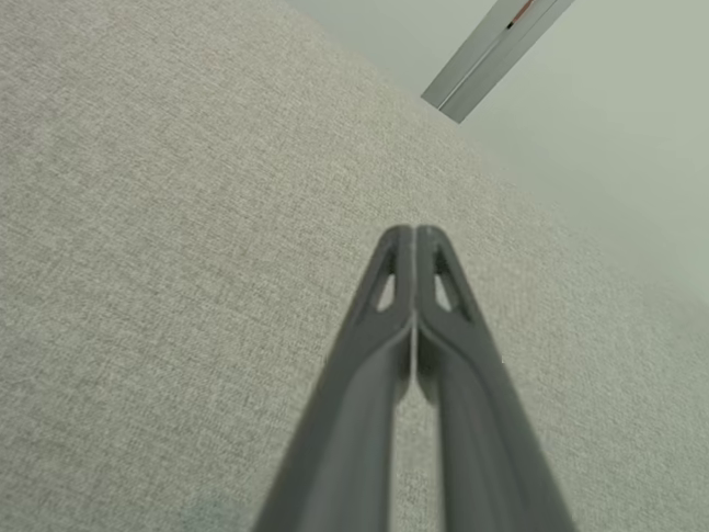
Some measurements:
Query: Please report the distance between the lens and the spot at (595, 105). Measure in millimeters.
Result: About 704 millimeters.
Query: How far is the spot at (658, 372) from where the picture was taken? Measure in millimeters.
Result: About 351 millimeters.
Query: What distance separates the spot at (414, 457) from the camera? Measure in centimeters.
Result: About 21.1 centimeters.
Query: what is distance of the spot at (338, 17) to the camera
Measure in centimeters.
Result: About 68.8 centimeters.
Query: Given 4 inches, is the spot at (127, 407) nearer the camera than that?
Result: No.
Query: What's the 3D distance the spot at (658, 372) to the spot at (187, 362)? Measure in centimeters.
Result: About 31.0 centimeters.
